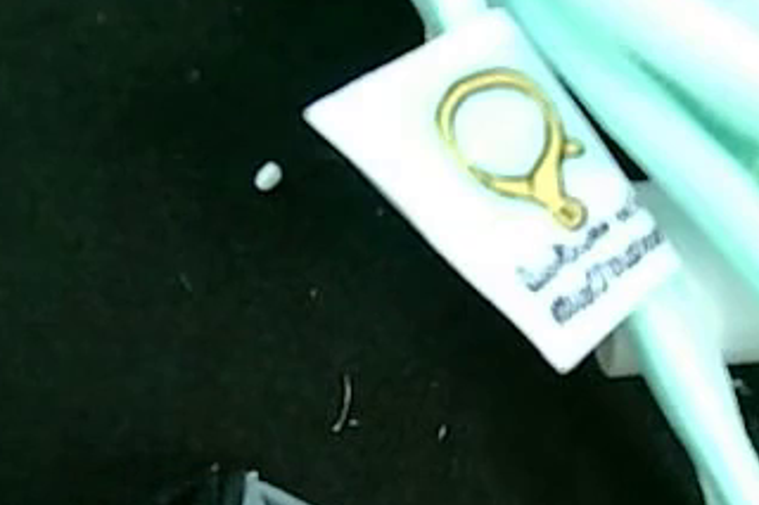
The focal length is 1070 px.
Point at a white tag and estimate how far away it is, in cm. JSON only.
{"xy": [515, 195], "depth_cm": 11.9}
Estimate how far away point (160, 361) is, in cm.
15.2
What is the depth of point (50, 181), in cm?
15.2
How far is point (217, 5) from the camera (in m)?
0.15
